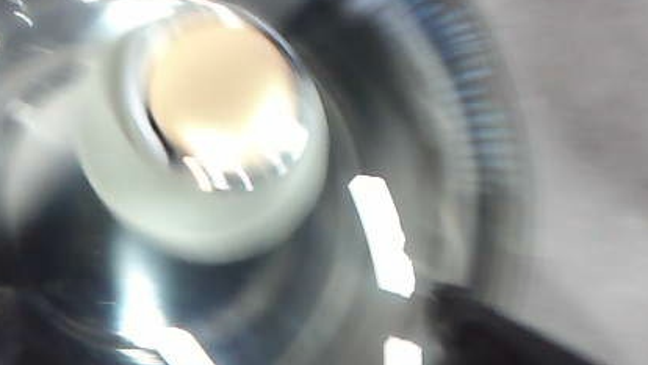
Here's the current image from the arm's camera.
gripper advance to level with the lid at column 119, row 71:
0.06 meters
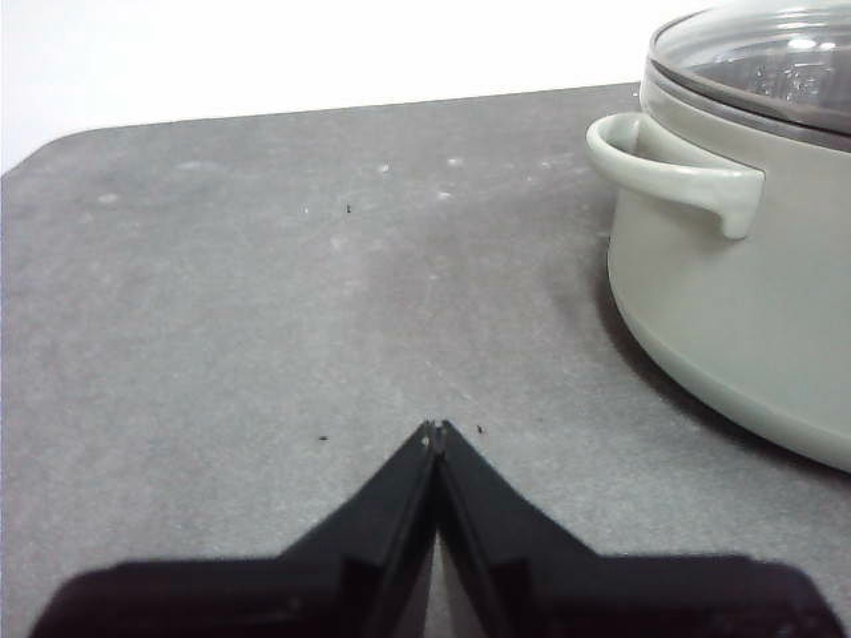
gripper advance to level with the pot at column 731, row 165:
0.09 meters
